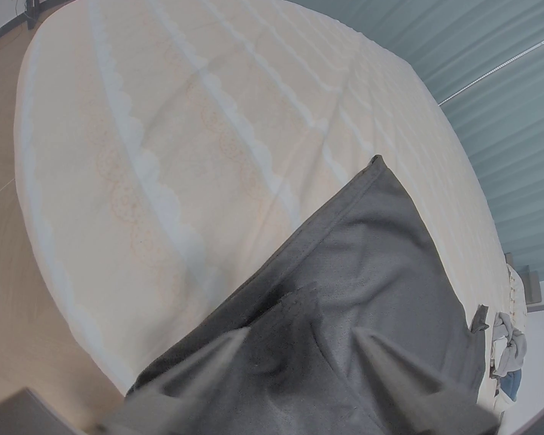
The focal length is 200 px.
> Checking: how far is the spot at (129, 200) from my camera right now in millimeters?
102 mm.
> please estimate depth for the spot at (162, 236)
Measure in millimeters.
105 mm.
> Tell me how far into the scene the spot at (308, 120) sits, measured from the camera. Measure in millimeters.
190 mm.
